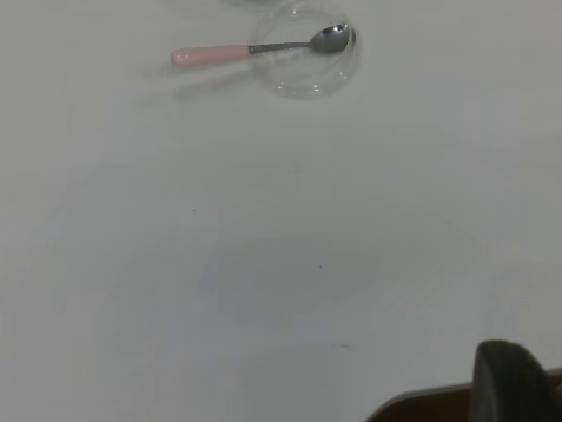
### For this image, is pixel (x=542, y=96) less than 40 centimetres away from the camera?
No

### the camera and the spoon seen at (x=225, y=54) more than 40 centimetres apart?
Yes

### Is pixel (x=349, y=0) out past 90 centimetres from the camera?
No

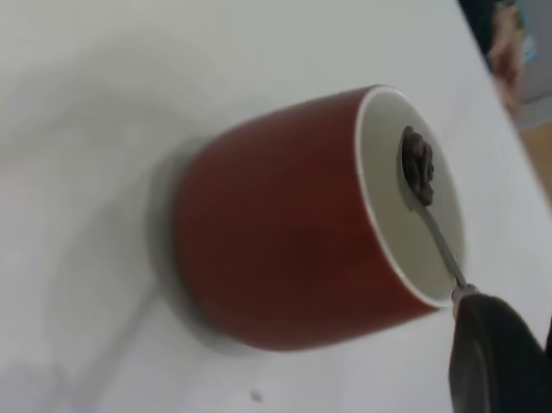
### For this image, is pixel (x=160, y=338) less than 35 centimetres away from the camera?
Yes

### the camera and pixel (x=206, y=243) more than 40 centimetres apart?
No

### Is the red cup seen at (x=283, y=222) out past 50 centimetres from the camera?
No

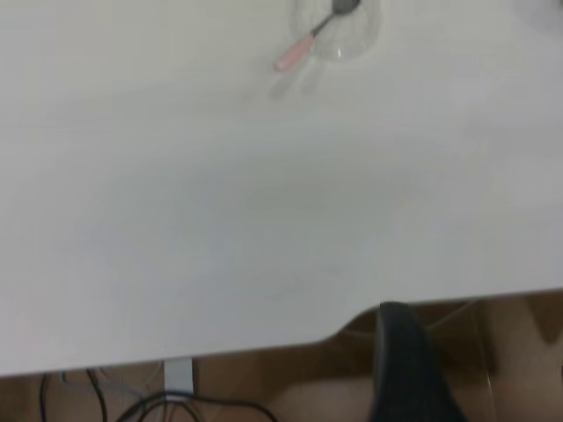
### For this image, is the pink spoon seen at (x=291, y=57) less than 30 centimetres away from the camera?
No

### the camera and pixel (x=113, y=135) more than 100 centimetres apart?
No

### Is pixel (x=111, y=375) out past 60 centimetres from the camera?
Yes

